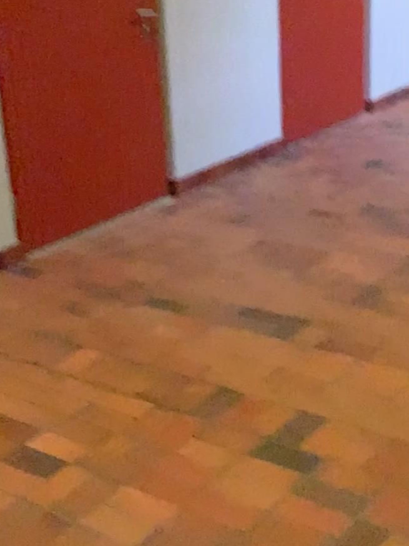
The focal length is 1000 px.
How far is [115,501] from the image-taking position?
273 cm

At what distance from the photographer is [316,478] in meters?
2.78

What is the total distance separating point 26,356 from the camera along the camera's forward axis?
364 cm

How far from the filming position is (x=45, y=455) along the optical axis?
9.77ft

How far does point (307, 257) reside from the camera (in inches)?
172

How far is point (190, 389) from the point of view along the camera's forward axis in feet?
10.9

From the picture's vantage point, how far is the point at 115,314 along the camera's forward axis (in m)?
3.95

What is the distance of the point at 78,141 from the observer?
15.8 ft

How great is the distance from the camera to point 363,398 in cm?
319
